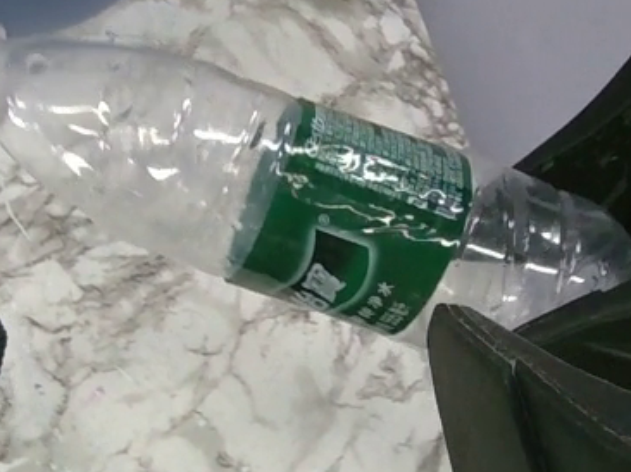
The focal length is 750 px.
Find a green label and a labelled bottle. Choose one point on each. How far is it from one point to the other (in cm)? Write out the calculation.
Green label: at (352, 254), depth: about 21.3 cm
Labelled bottle: at (311, 205), depth: about 20.8 cm
Gap across the image: about 1.8 cm
Depth gap = 21.3 - 20.8 = 0.5 cm
Total distance = sqrt(gap across the image^2 + depth gap^2) = sqrt(1.8^2 + 0.5^2) = 1.9 cm
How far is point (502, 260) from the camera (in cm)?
21.8
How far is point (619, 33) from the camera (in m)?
0.759
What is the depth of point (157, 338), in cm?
46.8
